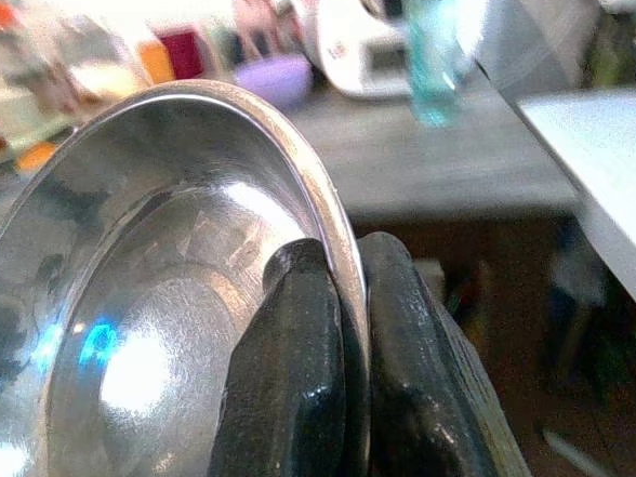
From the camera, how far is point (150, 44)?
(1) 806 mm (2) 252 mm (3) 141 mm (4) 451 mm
1

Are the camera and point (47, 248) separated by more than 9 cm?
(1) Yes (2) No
1

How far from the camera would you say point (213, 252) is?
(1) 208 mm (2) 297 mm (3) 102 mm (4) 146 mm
4

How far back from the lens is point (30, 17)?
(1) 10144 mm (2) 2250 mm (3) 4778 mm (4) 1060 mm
4

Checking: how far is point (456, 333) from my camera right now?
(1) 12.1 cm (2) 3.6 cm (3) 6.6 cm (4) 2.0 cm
3

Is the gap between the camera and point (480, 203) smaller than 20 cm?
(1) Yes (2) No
2

